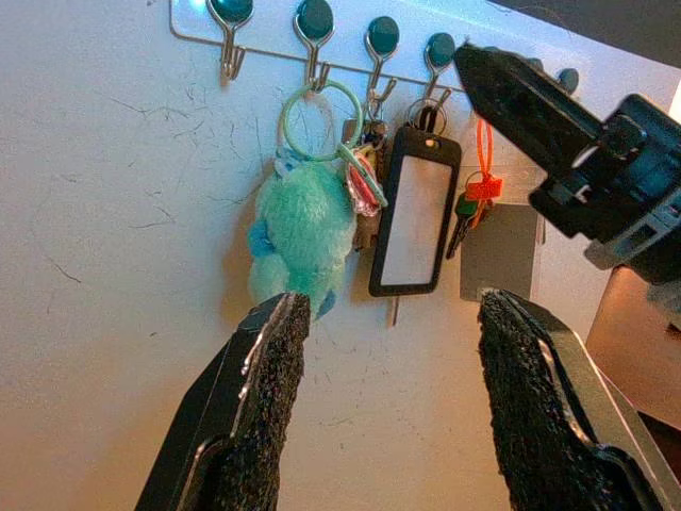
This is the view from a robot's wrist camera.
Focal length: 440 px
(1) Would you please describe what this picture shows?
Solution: A row of hooks on a pale wall holds a fluffy teal plush keychain, a black-framed tag and some keys, with dark gripper fingers in the foreground.
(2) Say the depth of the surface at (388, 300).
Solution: 0.237 m
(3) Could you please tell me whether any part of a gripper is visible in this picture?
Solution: Yes, dark gripper fingers are visible in the picture.
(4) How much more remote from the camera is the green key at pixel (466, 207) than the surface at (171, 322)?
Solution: 0.059 m
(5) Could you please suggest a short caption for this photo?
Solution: Keys and keychains on wall hooks
